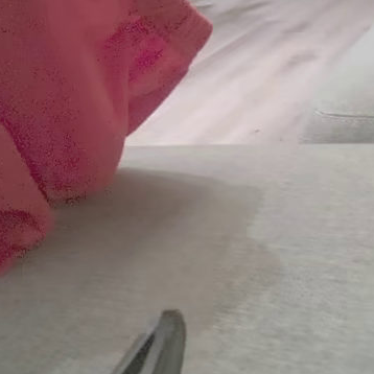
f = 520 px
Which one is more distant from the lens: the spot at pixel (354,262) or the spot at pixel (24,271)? spot at pixel (24,271)
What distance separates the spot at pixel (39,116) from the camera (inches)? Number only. 8.2
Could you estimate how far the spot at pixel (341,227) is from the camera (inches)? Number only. 7.5
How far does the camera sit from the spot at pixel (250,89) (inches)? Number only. 68.3
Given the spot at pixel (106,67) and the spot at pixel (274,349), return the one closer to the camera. spot at pixel (274,349)
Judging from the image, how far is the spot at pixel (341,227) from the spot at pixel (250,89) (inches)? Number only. 62.3
